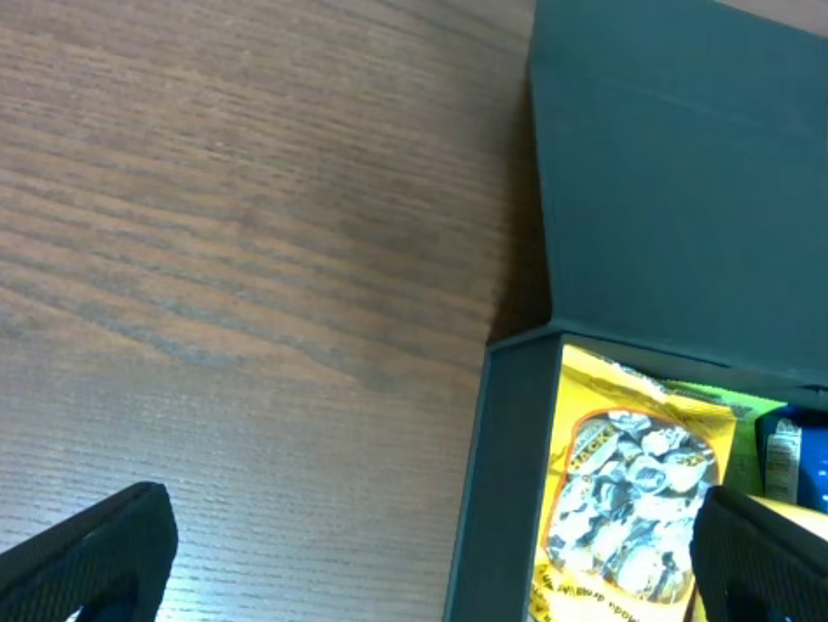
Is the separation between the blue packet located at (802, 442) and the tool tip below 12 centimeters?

No

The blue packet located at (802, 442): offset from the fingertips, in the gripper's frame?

18.4 centimeters right / 10.5 centimeters down / 15.0 centimeters forward

